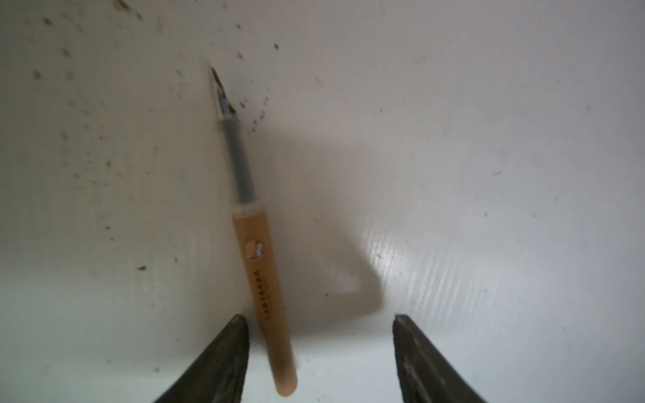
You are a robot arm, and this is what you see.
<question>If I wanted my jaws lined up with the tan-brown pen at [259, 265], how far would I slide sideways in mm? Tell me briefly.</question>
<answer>Estimate: 22 mm left.</answer>
